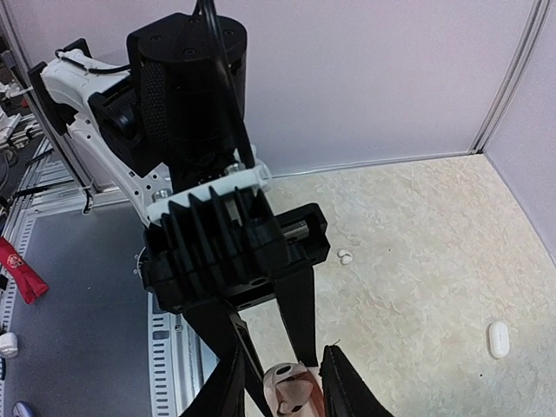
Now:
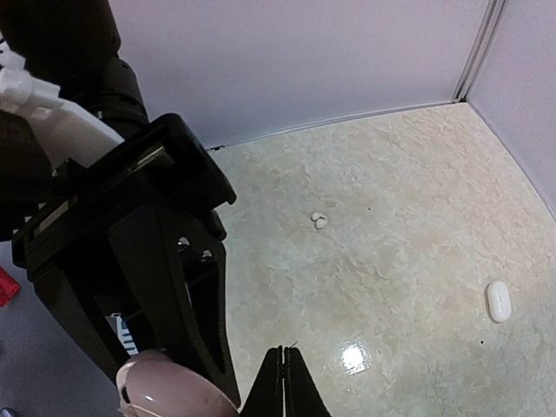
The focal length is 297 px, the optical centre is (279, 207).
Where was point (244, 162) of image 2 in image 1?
[279, 197]
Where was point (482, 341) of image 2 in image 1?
[481, 375]
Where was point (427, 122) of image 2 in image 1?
[446, 172]
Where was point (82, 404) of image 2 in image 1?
[103, 406]
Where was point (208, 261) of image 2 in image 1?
moved
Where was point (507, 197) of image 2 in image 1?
[514, 246]
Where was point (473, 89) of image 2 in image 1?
[490, 141]
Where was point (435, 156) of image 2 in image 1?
[451, 205]
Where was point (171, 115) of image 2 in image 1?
moved
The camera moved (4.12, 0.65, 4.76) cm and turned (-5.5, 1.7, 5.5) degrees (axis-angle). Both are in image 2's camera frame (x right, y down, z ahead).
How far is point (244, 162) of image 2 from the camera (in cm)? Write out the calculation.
In image 1: (279, 197)
Lens distortion: small
With the camera's turn undone = (279, 197) rotated by (5.5, -1.7, -5.5) degrees = (268, 169)
Parallax in x = 268 - 244 = 24 px
Pixels from centre = 268 - 279 = -11 px
Depth = (focal length * move right - pixels from centre * move ahead) / parallax = (297 * 4.12 - (-11) * 4.76) / 24 = (1223.64 - (-52.36)) / 24 = 1276 / 24 = 53.2 cm
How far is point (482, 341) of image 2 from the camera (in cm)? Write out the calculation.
In image 1: (481, 375)
Lens distortion: too large to triangulate
Estimated depth ≈ 34.1 cm
